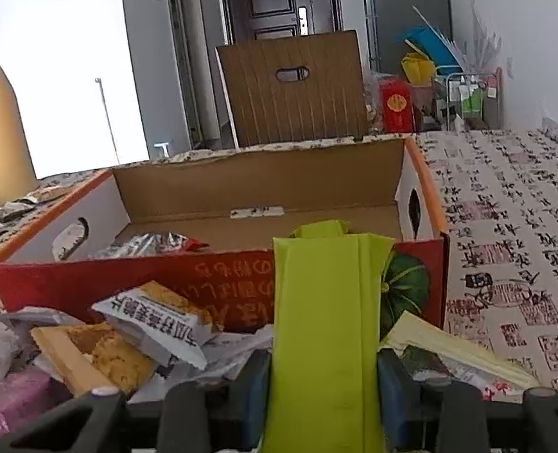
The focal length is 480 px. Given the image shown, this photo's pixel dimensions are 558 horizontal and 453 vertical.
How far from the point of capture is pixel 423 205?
324mm

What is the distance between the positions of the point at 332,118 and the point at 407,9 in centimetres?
197.2

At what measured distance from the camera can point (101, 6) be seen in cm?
258.1

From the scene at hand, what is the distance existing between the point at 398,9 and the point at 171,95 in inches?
66.76

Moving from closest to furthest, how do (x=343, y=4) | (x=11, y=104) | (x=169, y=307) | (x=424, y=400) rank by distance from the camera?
1. (x=424, y=400)
2. (x=169, y=307)
3. (x=11, y=104)
4. (x=343, y=4)

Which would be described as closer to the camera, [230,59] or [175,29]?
[230,59]

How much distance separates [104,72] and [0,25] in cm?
93.6

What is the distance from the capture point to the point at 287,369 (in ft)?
0.41

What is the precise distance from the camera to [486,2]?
76.71 inches

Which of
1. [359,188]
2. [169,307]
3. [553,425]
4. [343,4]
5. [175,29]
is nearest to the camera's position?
[553,425]

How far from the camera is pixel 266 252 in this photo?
0.877 ft

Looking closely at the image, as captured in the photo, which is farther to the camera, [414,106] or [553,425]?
[414,106]

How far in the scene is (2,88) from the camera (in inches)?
27.72

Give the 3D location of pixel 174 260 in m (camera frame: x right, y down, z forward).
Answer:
(-0.062, 0.020, 0.279)

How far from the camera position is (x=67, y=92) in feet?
9.28

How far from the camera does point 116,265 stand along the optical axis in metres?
0.29

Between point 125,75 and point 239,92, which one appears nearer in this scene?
point 239,92

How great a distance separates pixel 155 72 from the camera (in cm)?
308.6

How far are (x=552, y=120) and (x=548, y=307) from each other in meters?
1.38

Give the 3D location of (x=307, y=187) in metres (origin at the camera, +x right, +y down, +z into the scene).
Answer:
(0.029, -0.039, 0.486)

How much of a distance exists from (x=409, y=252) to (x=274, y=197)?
25.8 centimetres

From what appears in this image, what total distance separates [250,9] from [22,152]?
4.32 metres

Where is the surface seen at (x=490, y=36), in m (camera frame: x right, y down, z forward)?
(0.975, -0.910, 1.970)
